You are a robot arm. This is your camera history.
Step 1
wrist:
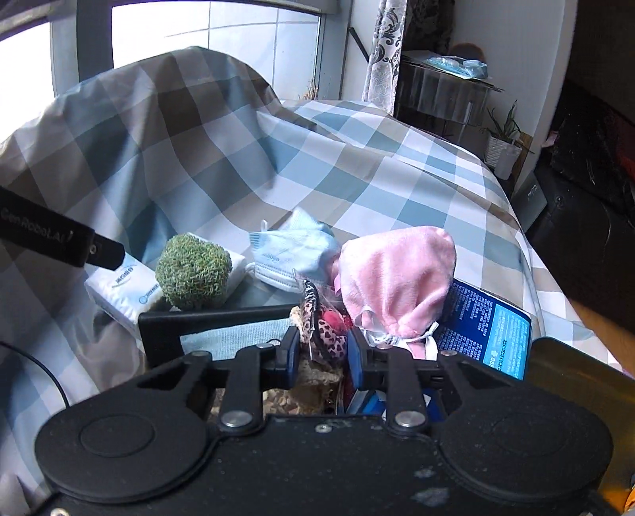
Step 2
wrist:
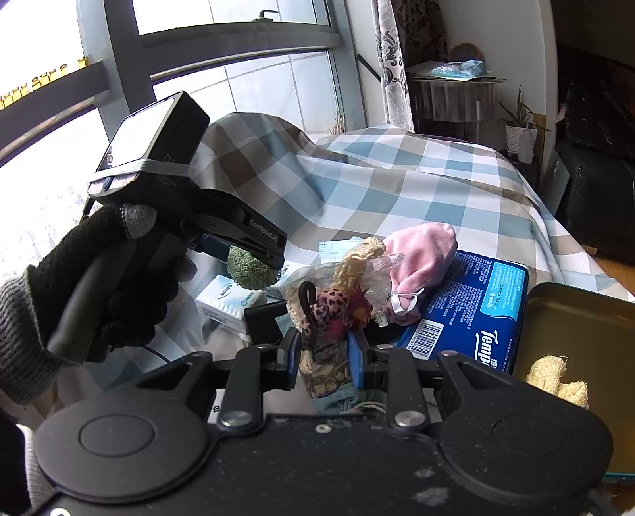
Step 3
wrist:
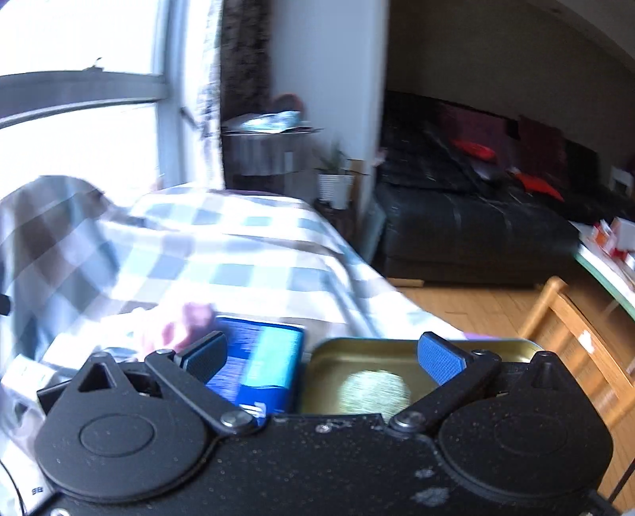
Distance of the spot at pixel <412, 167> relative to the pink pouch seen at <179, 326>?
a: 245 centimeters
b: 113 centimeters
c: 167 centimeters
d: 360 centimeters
b
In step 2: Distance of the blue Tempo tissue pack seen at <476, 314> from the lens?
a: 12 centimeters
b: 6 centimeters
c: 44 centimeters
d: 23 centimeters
d
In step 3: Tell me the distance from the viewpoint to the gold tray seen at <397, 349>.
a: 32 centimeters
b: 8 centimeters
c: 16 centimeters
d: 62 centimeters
a
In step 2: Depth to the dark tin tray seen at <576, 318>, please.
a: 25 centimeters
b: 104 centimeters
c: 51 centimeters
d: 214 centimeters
a
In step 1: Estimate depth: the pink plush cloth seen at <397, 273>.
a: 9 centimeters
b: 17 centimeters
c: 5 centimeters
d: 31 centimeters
b
